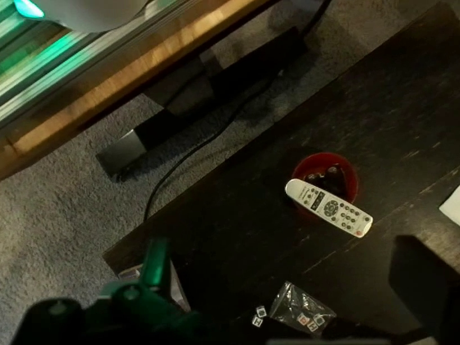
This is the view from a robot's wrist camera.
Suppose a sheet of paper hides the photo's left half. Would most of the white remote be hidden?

no

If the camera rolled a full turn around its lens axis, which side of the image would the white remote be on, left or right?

right

